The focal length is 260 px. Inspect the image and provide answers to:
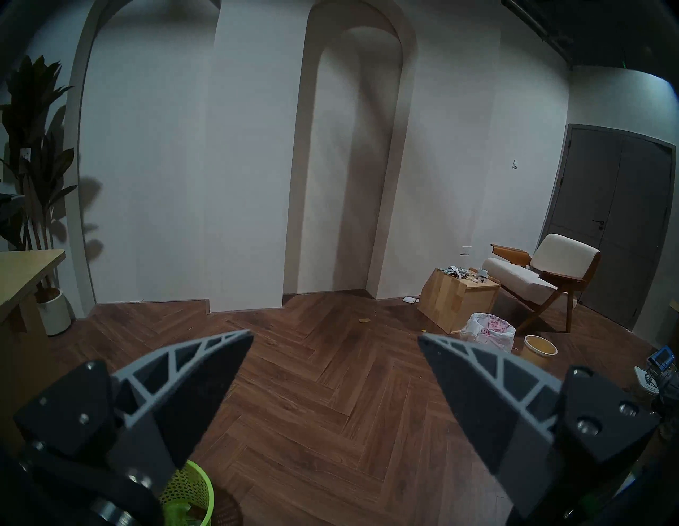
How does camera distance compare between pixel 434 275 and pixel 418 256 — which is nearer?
pixel 434 275

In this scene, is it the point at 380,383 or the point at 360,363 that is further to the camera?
the point at 360,363

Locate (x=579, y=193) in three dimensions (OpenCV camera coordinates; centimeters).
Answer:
(312.0, -88.8, 277.7)

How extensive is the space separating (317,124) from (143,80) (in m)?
1.105

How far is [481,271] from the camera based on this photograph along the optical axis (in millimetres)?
1831

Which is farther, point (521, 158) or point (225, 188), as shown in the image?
point (521, 158)

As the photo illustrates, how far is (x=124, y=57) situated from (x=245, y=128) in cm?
88.0

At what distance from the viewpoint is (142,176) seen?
1.412 m

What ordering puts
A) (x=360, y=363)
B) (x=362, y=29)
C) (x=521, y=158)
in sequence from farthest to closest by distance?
1. (x=521, y=158)
2. (x=362, y=29)
3. (x=360, y=363)

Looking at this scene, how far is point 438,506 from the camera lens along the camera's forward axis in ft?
2.332

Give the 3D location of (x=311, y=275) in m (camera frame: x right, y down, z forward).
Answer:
(-0.197, 0.102, 2.084)

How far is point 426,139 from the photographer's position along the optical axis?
1846mm

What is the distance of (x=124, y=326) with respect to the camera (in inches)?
54.02

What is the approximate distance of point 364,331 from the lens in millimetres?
1688

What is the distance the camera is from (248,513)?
0.643 meters

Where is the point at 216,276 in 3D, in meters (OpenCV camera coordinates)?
(-0.761, 0.092, 1.609)

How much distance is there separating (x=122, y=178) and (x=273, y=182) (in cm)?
92.4

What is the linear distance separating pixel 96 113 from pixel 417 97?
81.40 inches

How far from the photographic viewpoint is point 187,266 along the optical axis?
170.0 centimetres

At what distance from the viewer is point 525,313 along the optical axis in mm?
2238

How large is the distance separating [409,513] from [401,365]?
2.546ft

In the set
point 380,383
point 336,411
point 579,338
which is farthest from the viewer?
point 579,338

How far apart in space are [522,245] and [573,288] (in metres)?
1.557
